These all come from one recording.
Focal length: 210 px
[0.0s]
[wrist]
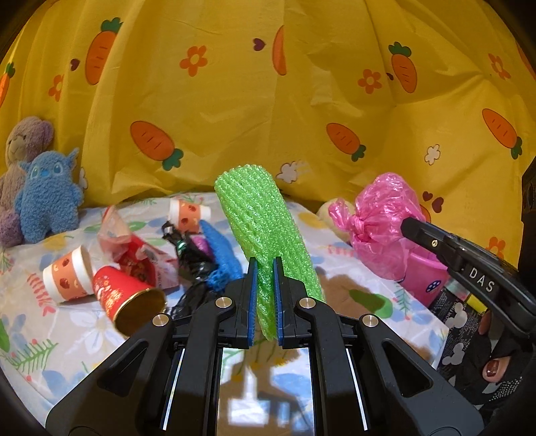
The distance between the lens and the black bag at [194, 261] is 23.5 cm.
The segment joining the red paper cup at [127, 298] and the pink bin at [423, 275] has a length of 44.3 cm.
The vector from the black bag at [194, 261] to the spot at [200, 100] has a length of 36.8 cm.
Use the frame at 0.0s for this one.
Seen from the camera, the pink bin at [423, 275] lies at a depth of 27.6 cm.
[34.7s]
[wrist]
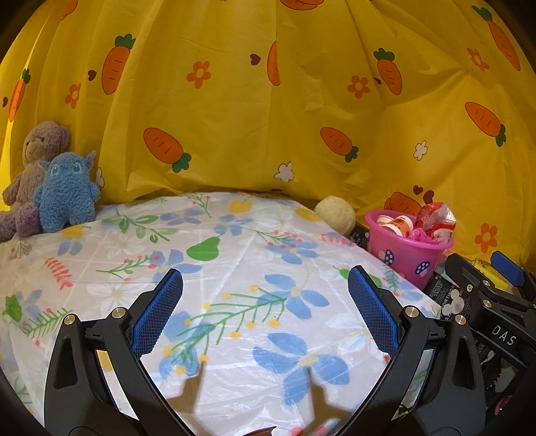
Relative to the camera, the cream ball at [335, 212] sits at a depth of 58.6 cm.
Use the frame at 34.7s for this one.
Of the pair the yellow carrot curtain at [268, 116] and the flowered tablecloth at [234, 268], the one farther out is the yellow carrot curtain.
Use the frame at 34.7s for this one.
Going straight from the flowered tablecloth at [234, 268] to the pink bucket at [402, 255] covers 32.0 cm.
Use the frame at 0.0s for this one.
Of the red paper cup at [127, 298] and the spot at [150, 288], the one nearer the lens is the red paper cup at [127, 298].
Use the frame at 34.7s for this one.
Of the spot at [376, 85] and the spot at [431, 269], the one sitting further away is the spot at [376, 85].
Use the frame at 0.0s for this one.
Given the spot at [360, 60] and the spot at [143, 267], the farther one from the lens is the spot at [360, 60].
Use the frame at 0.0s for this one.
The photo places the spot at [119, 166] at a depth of 38.0 cm.
